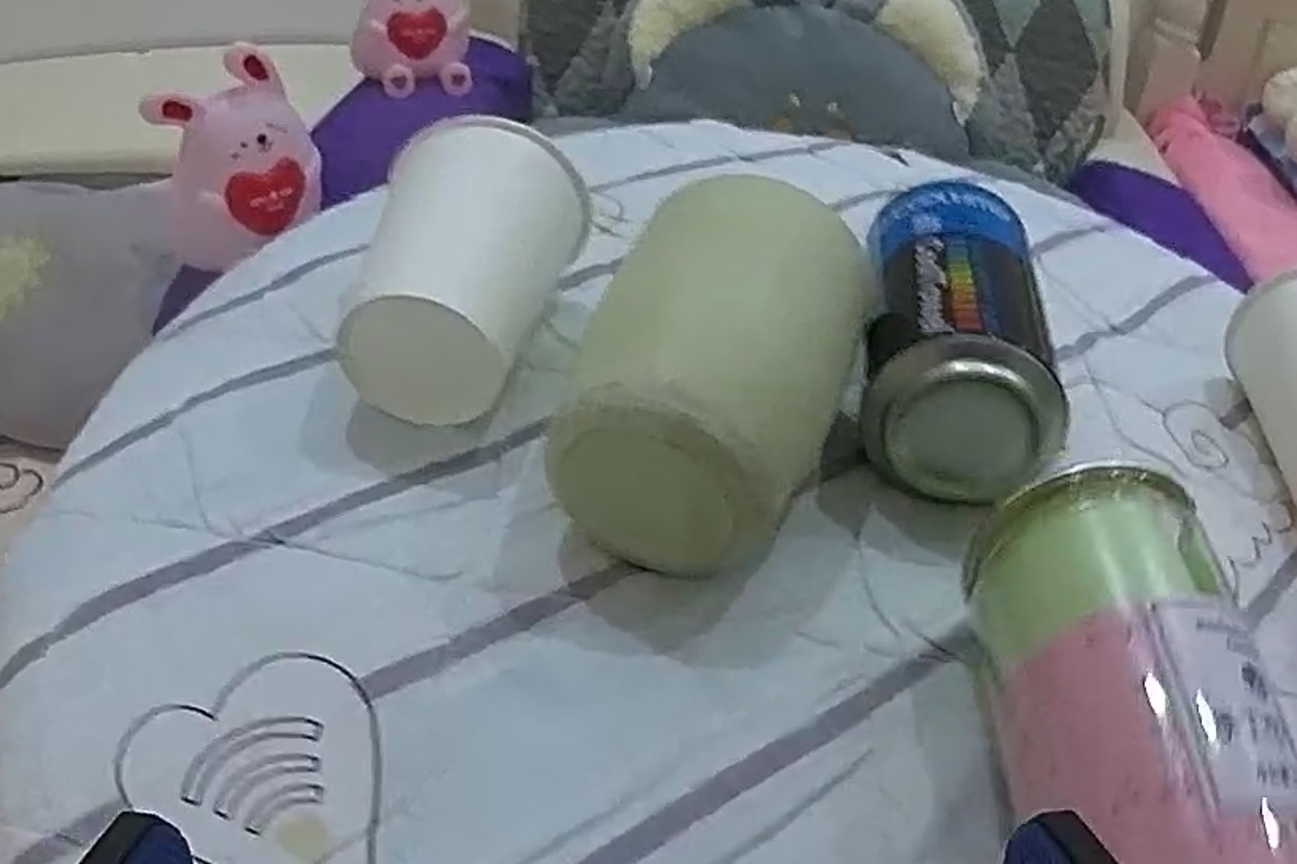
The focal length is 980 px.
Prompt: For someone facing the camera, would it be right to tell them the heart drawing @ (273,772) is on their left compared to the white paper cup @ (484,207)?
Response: No.

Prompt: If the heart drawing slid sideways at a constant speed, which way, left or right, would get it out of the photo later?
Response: Right.

